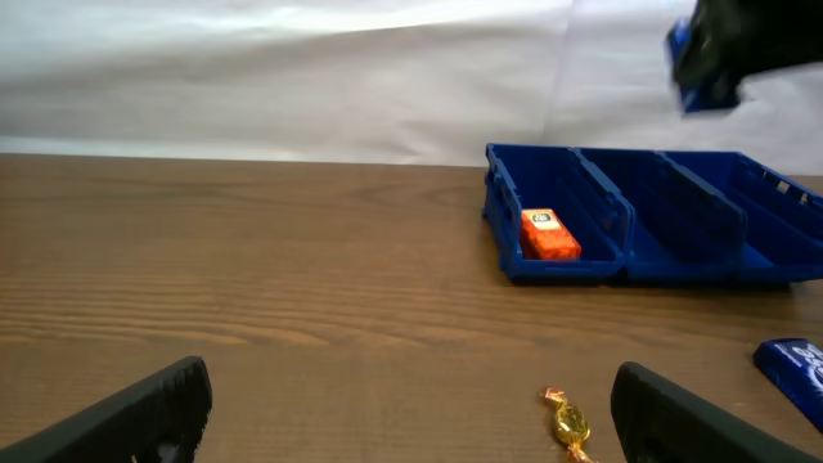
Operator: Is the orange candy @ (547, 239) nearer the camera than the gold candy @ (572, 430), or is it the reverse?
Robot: The gold candy is closer to the camera.
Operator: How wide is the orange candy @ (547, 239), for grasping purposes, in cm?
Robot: It measures about 4.5 centimetres.
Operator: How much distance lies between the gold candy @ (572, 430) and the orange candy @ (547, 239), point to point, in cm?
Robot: 16.6 centimetres or so.
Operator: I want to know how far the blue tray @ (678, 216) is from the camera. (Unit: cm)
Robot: It's roughly 42.0 centimetres from the lens.
